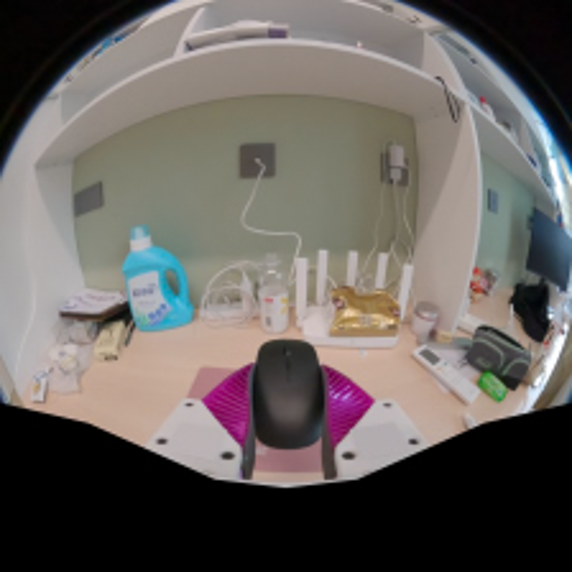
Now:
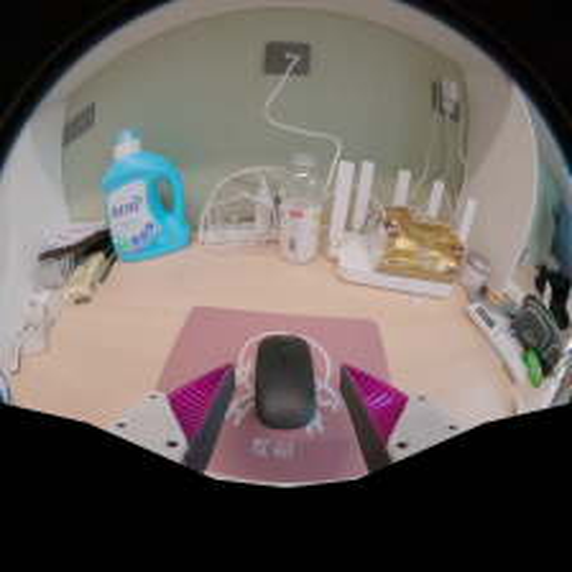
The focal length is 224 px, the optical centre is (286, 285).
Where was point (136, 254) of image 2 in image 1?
[153, 326]
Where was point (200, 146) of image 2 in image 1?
[197, 242]
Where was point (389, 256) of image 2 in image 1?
[338, 324]
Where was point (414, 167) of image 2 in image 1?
[364, 242]
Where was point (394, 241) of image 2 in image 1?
[341, 312]
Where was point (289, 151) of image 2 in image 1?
[264, 246]
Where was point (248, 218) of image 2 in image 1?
[238, 299]
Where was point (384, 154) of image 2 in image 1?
[339, 237]
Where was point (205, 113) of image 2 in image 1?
[198, 214]
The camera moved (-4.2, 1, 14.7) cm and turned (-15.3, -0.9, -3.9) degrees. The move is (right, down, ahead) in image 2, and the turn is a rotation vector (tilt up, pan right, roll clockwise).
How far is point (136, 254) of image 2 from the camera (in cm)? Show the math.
Match in image 1: (153, 326)
Lens distortion: too large to triangulate
Depth ≈ 38.0 cm
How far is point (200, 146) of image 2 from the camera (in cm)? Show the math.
Match in image 1: (197, 242)
Lens distortion: too large to triangulate
Depth ≈ 37.3 cm
